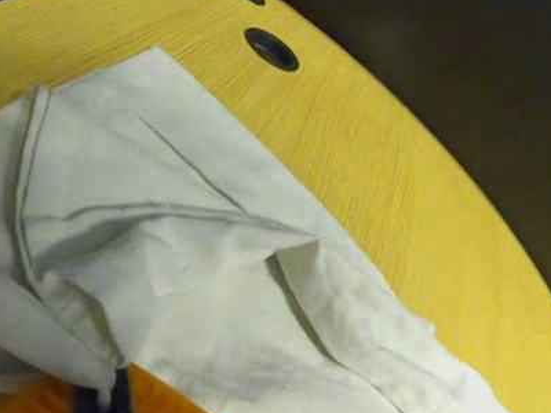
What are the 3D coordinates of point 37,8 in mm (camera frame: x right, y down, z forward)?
(-135, -140, 215)

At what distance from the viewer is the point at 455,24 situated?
0.38 metres

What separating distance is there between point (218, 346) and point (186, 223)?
0.185 feet

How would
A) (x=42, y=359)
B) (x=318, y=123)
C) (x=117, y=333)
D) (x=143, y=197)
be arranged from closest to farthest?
(x=42, y=359), (x=117, y=333), (x=143, y=197), (x=318, y=123)

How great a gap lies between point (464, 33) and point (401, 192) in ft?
0.64

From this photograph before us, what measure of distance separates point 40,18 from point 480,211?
48.9 centimetres

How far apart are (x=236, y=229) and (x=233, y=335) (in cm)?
4.9

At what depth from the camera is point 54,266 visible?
0.435 feet

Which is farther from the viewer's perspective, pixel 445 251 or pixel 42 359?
pixel 445 251

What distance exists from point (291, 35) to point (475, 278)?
0.32 m

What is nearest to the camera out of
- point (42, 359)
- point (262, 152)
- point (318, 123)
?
point (42, 359)

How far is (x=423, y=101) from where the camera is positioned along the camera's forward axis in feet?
1.56

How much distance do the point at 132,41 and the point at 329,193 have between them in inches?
6.57

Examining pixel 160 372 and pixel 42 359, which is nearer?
pixel 42 359

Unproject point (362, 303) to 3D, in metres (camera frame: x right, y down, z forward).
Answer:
(0.046, 0.054, 0.215)

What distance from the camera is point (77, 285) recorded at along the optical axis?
0.433ft

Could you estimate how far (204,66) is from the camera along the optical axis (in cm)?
28.2

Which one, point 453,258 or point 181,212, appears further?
point 453,258

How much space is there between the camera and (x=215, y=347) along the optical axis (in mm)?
160

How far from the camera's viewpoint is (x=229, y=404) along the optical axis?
14.9 centimetres

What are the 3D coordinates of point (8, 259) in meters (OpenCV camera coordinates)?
(-0.086, 0.021, 0.124)

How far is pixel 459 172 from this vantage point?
50.3cm

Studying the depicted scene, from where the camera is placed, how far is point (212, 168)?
0.21m
